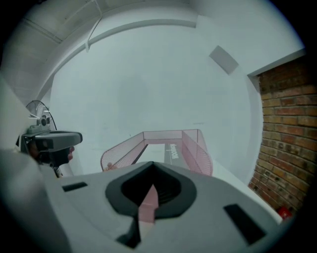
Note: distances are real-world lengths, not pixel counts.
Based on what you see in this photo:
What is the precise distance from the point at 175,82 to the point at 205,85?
8.22 inches

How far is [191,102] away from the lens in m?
0.440

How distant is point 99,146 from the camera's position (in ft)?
1.629

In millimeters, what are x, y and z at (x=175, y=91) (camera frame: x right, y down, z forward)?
(111, -222, 438)

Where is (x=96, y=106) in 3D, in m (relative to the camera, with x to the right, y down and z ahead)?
(-0.467, -0.152, 0.469)

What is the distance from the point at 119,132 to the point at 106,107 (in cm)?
20.2

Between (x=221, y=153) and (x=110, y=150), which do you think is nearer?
(x=110, y=150)

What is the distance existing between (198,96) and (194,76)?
0.469ft

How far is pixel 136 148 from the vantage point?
1.039 feet

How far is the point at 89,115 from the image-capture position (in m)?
0.478

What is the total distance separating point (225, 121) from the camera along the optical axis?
0.438 m

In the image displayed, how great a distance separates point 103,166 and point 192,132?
1.323ft

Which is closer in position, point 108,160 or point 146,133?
point 108,160

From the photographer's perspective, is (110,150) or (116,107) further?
(116,107)

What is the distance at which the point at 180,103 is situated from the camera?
44.4 centimetres

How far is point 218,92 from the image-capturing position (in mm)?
422

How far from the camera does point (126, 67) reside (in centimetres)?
43.2
